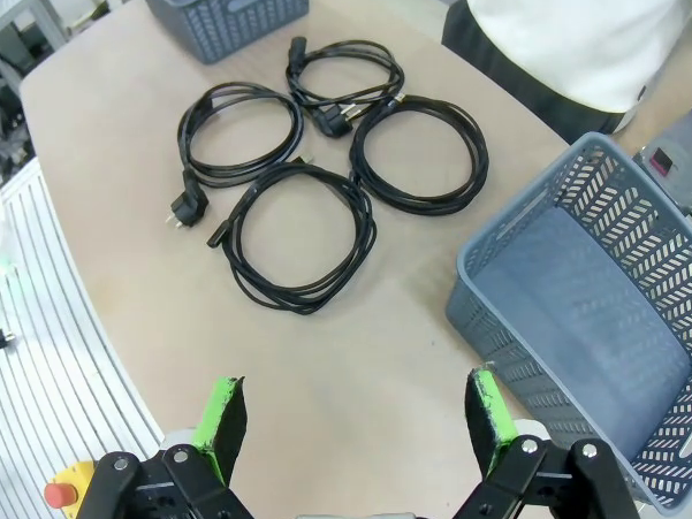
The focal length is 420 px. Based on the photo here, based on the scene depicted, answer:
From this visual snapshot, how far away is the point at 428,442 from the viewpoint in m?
0.367

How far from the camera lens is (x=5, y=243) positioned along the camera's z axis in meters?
0.632

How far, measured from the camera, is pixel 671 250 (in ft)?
1.087

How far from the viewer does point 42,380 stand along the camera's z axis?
0.541m

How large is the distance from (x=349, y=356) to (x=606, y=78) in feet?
1.616

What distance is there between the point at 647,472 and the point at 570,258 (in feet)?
0.833

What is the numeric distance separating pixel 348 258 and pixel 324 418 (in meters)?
0.161

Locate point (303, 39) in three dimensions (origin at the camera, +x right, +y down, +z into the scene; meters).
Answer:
(-0.060, -0.308, 0.526)

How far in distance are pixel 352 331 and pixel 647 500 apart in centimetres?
32.0

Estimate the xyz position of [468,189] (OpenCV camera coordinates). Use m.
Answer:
(0.139, -0.080, 0.455)

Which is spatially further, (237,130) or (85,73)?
(85,73)

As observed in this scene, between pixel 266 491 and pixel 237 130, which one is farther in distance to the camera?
pixel 237 130

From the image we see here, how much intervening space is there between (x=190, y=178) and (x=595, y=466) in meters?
0.470

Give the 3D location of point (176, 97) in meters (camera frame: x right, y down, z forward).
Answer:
(-0.250, -0.240, 0.549)

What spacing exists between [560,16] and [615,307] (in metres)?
0.366

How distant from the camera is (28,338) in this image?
569 millimetres

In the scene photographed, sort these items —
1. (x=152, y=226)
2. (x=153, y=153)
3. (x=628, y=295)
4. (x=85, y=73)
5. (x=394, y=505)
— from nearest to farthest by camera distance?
1. (x=394, y=505)
2. (x=628, y=295)
3. (x=152, y=226)
4. (x=153, y=153)
5. (x=85, y=73)

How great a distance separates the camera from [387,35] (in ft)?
1.887

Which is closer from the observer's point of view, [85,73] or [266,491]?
[266,491]

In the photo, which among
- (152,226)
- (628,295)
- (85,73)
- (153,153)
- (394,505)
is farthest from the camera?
(85,73)

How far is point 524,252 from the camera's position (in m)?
0.430

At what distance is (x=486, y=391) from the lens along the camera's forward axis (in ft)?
0.383

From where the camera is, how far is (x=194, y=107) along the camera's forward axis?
0.493 meters
